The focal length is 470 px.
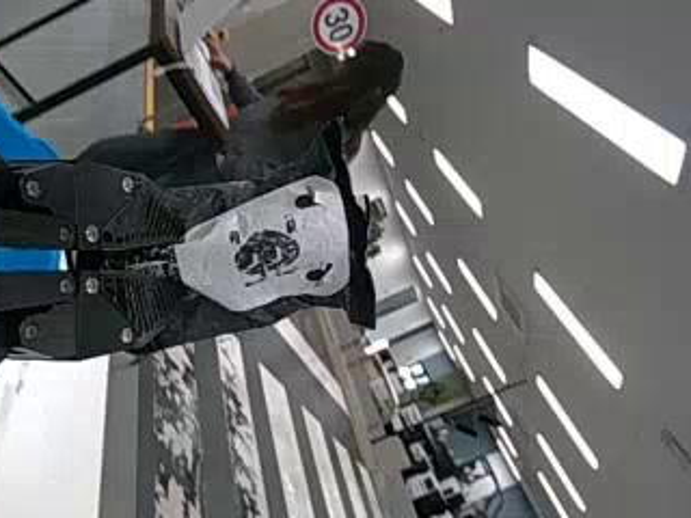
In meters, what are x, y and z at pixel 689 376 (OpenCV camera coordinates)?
(2.175, 0.745, 3.008)

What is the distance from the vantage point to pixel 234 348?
345.8 cm

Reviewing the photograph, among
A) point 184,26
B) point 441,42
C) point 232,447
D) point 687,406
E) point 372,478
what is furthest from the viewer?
point 372,478

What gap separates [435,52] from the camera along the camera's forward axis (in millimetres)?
4794

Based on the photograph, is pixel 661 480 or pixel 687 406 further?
pixel 661 480

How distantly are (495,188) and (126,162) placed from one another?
13.493 ft

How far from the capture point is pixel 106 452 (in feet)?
5.595

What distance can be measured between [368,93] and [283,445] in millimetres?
2668

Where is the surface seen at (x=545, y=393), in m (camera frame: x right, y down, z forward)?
(2.716, 1.840, 6.449)

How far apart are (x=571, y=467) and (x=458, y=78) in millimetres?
5836

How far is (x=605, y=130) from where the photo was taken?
2.647 metres

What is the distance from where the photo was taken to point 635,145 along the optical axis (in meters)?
2.463

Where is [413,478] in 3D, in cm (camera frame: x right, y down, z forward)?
(124.6, 403.8, 865.1)

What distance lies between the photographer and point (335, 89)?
155.4cm

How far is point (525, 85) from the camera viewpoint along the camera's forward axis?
3334 mm

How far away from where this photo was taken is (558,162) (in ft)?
11.208

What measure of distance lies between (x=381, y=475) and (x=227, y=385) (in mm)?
4373

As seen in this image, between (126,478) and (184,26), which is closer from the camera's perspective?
(184,26)

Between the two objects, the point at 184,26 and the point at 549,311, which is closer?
the point at 184,26

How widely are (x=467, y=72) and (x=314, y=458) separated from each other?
3.664 metres

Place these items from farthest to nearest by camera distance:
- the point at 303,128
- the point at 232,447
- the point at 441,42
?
the point at 441,42
the point at 232,447
the point at 303,128

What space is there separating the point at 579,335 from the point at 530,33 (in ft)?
8.930

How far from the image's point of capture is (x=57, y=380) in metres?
0.572
